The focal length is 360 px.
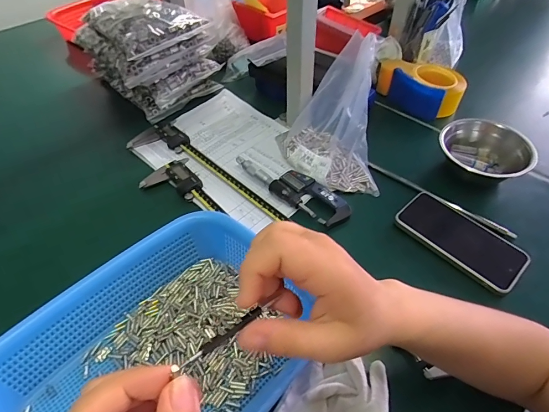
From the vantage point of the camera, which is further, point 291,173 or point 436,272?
point 291,173

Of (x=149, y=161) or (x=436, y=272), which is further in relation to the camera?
(x=149, y=161)

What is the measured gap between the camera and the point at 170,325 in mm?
393

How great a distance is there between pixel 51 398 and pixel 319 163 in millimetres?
407

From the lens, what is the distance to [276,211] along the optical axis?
1.614 feet

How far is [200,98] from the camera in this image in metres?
0.658

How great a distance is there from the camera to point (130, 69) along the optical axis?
56.8cm

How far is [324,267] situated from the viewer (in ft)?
0.621

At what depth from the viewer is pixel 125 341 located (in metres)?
0.385

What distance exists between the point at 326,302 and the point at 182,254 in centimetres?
26.5

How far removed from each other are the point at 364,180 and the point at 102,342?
0.385m

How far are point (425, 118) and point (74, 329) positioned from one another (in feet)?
1.960

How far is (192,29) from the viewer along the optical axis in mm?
581

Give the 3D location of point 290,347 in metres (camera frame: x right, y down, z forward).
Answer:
(0.009, 0.076, 0.195)

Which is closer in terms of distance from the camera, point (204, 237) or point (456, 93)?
point (204, 237)

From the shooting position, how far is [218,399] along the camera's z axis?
34.4 centimetres

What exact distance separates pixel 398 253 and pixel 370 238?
0.040m

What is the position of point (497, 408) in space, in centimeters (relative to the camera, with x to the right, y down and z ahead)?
(20.2, 18.3, 31.8)

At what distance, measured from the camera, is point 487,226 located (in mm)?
453

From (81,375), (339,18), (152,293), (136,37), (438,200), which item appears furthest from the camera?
(339,18)

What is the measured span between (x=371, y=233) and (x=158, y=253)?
0.880 feet

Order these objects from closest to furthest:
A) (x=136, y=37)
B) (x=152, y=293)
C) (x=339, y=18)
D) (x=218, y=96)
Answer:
(x=152, y=293) → (x=136, y=37) → (x=218, y=96) → (x=339, y=18)

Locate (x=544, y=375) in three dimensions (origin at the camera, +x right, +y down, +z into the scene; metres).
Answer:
(0.208, 0.131, 0.269)
